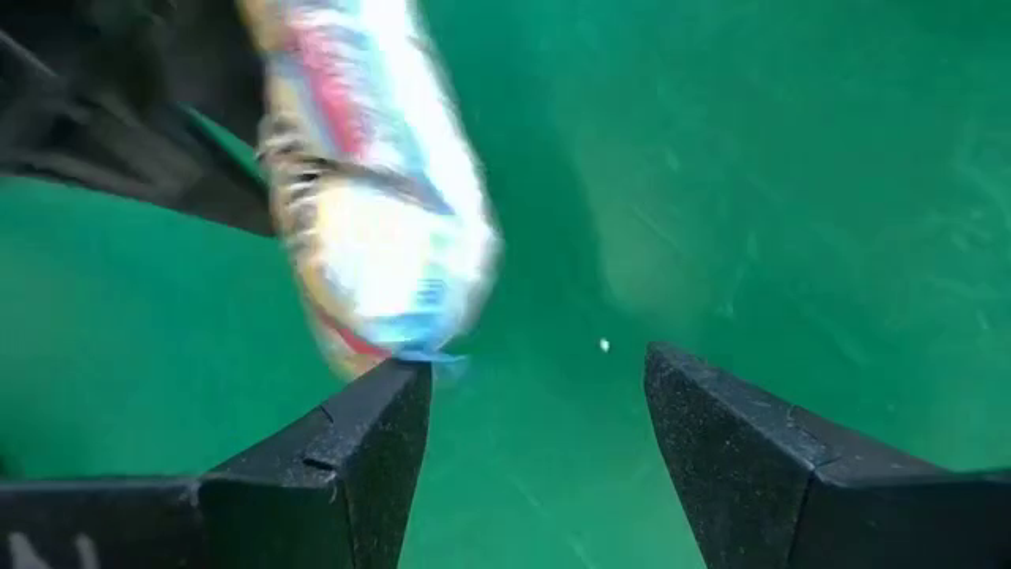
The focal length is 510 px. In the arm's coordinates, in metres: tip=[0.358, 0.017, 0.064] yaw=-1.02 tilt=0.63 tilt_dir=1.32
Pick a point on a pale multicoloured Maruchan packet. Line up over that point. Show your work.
Pale multicoloured Maruchan packet: at (376, 192)
Going straight down, the gripper lands at: (623, 354)
Gap right in the image ≈ -0.033 m
Gap up in the image ≈ 0.039 m
Image right, in the arm's axes = (cos(yaw), sin(yaw)) = (cos(-1.02), sin(-1.02)) = (0.523, -0.852)
Image up, in the arm's axes = (-sin(yaw), cos(yaw)) = (0.852, 0.523)
Move = gap right · image right + gap up · image up = -0.033 · (0.523, -0.852) + 0.039 · (0.852, 0.523) = (0.016, 0.049) m
Target = tip + move = (0.358, 0.017) + (0.016, 0.049) = (0.374, 0.066) m
Length of the move = √(0.016² + 0.049²) = 0.052 m
Lined up before moving (within 0.02 m)? 0.052 ≥ 0.02, so no
